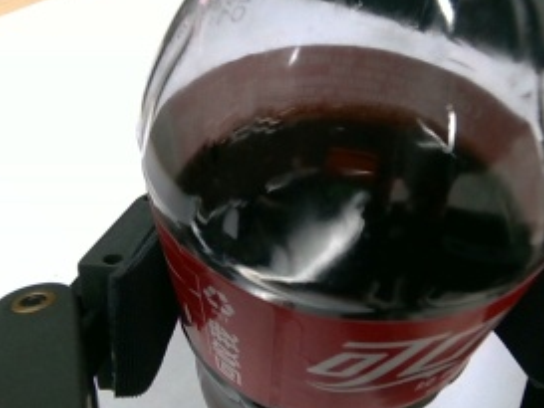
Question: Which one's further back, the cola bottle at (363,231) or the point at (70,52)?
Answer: point at (70,52)

